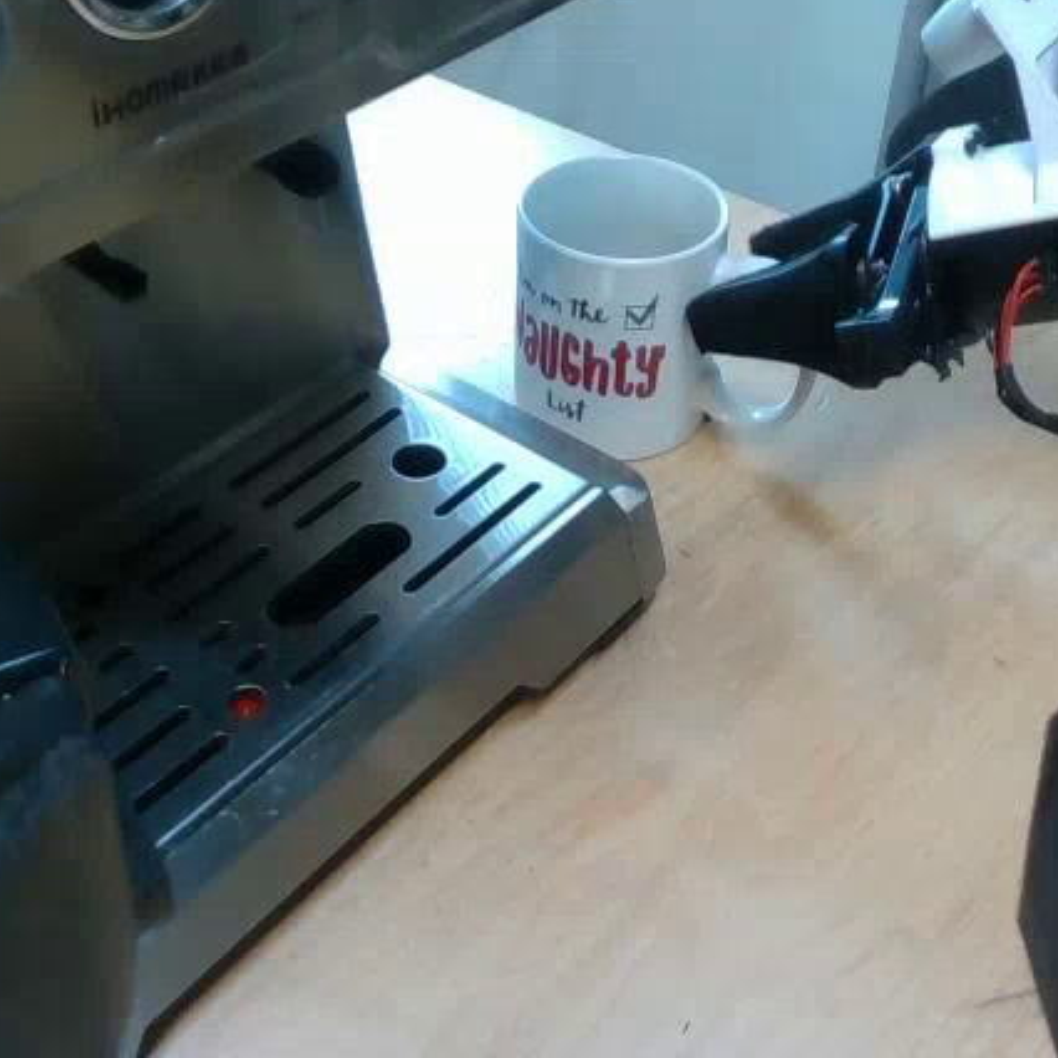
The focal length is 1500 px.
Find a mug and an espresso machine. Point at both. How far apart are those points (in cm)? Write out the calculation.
Mug: pixel (622, 301), depth ≈ 54.8 cm
Espresso machine: pixel (95, 90), depth ≈ 27.5 cm
Difference across the image ≈ 11.1 cm
Depth difference = 54.8 - 27.5 = 27.3 cm
Distance = √(difference across the image² + depth difference²) = √(11.1² + 27.3²) = 29.5 cm
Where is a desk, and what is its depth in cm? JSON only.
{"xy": [890, 686], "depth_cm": 51.2}
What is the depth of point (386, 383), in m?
0.542
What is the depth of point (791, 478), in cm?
59.5
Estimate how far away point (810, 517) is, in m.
0.577
